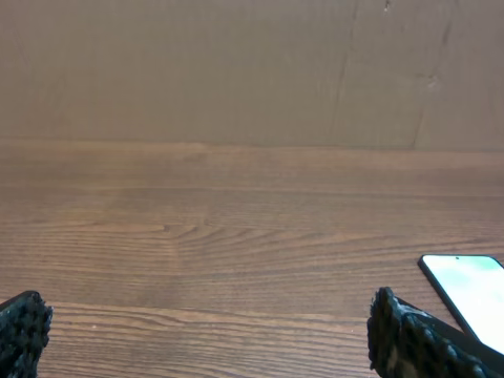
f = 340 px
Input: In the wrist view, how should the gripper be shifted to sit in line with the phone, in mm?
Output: 244 mm to the right and 149 mm down
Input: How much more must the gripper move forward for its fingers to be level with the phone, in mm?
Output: 141 mm
